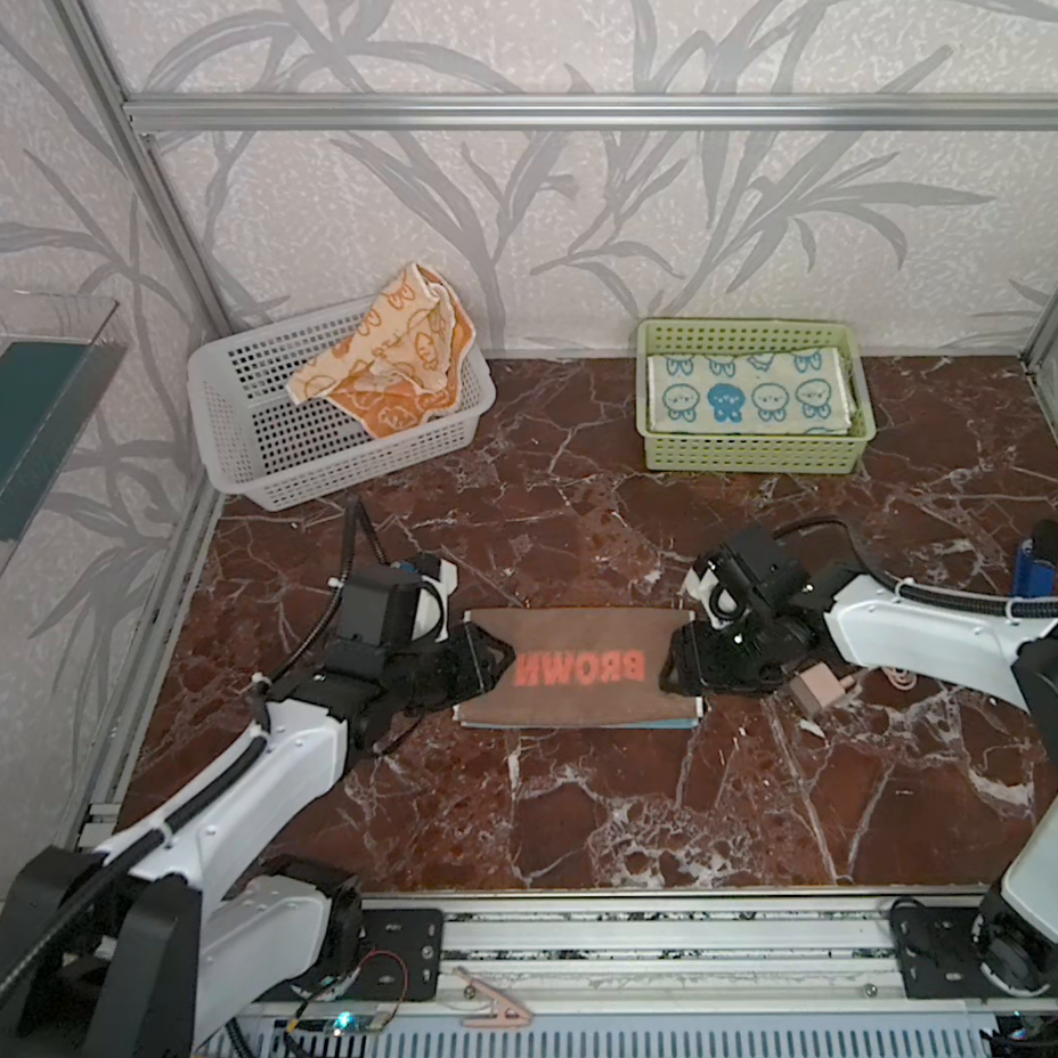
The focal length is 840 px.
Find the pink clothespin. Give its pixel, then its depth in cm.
(513, 1016), 72.0 cm
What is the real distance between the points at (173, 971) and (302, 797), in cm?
16.7
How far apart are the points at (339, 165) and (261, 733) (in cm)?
73.0
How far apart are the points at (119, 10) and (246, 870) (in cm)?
86.4
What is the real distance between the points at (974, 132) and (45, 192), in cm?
105.2
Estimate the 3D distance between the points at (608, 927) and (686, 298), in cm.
80.2
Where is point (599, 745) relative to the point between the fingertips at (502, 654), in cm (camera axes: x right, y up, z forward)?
10.1, -9.7, 0.7
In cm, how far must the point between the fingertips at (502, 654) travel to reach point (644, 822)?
21.8
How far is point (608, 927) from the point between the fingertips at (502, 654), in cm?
27.1
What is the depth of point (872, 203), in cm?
110.3
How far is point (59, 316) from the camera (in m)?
0.892
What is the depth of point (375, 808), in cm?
84.4
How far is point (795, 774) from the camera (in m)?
0.866
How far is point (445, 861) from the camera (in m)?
0.815
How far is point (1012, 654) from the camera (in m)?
0.516
